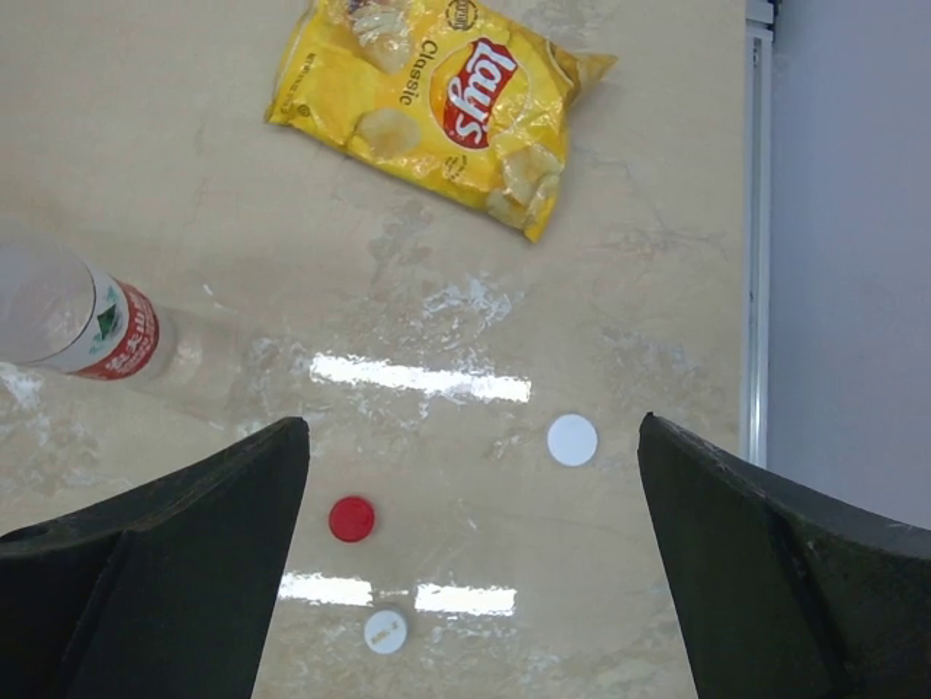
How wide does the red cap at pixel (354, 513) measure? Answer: 3.2 centimetres
